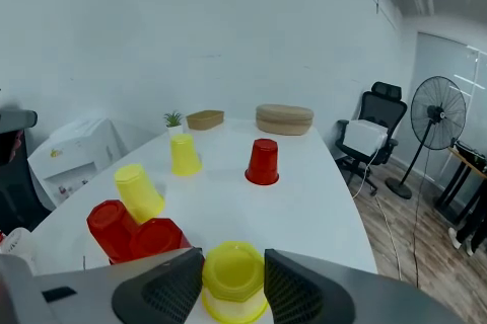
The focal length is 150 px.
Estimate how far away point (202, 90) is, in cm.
75.2
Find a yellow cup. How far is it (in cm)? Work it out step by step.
Position in the image: (186, 162)
Opposite edges: (185, 133), (187, 175)
Apparent span = sqrt((187 - 185)^2 + (175 - 133)^2) = 42 px
Physical span: about 9.0 cm
Distance from the camera = focal length * physical span / apparent span = 150 * 9.0 / 42 = 32.1 cm
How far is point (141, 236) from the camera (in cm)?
12.3
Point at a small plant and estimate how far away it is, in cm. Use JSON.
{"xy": [174, 119], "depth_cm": 49.6}
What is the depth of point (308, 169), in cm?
35.6
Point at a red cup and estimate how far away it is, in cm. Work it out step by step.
Position in the image: (262, 169)
Opposite edges: (250, 162), (276, 162)
Apparent span = 276 - 250 = 26 px
Physical span: about 5.1 cm
Distance from the camera = focal length * physical span / apparent span = 150 * 5.1 / 26 = 29.4 cm
